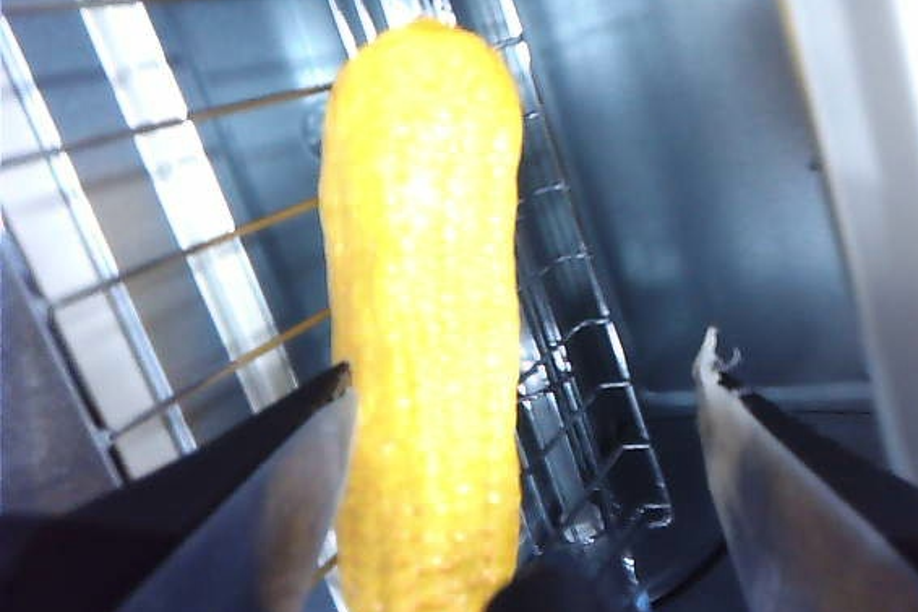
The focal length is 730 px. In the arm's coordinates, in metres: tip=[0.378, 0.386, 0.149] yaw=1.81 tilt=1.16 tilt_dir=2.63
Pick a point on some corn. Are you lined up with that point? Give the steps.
Corn: at (424, 325)
Spot straight below the gripper: (531, 382)
Gap right in the picture ≈ -0.006 m
Gap up in the picture ≈ 0.012 m
Picture right, in the arm's axes = (cos(yaw), sin(yaw)) = (cos(1.81), sin(1.81)) = (-0.237, 0.972)
Picture up, in the arm's axes = (-sin(yaw), cos(yaw)) = (-0.972, -0.237)
Move = gap right * picture right + gap up * picture up = -0.006 * (-0.237, 0.972) + 0.012 * (-0.972, -0.237) = (-0.010, -0.009) m
New position = tip + move = (0.378, 0.386) + (-0.010, -0.009) = (0.368, 0.377) m
Distance to move = sqrt((-0.010)^2 + (-0.009)^2) = 0.013 m
Lined up (within 0.02 m)? 0.013 < 0.02, so yes
